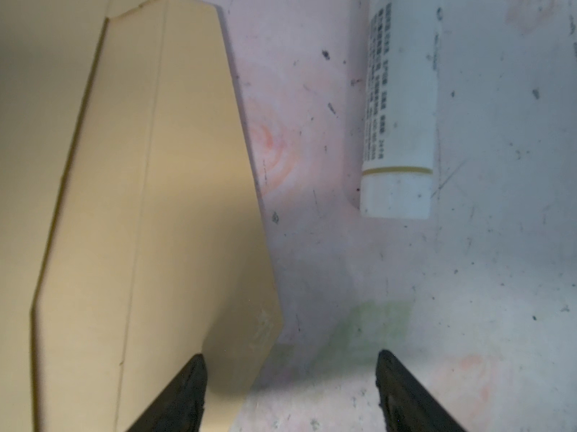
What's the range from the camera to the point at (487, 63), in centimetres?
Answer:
11.7 cm
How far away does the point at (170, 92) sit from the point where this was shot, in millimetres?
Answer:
93 mm
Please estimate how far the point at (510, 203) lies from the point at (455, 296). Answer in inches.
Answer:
2.0 in
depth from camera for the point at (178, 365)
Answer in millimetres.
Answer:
95 mm
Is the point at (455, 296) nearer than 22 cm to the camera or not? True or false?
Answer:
True
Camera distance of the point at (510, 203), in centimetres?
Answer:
12.1 cm
